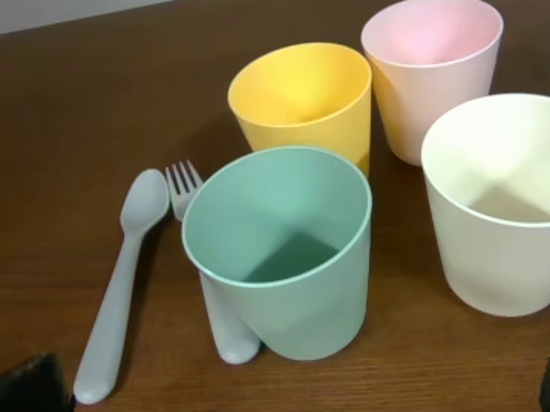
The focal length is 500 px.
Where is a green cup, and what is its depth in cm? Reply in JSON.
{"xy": [276, 221], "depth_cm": 25.1}
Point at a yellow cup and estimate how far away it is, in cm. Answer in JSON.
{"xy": [301, 89], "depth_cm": 29.8}
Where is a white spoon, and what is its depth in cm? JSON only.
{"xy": [147, 199], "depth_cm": 33.2}
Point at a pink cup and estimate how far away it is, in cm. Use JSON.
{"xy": [429, 37], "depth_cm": 31.0}
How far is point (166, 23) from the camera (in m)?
0.544
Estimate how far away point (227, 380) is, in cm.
24.5
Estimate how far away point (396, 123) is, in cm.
29.7
